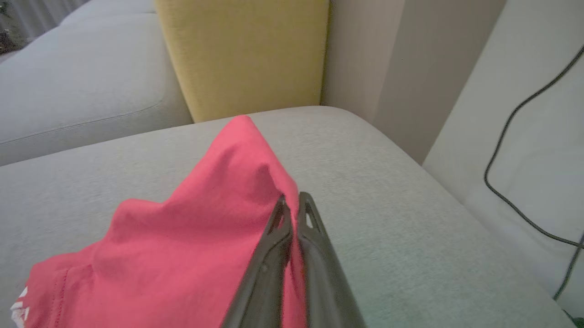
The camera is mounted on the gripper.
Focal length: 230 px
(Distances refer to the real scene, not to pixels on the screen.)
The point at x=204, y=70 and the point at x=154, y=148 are 199mm apart.
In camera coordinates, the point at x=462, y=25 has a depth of 372mm.
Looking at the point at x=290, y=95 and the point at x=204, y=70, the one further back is the point at x=290, y=95.
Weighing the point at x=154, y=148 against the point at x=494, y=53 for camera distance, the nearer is the point at x=154, y=148.
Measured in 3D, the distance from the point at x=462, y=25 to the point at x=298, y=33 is 288mm.
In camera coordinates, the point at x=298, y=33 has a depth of 425mm.
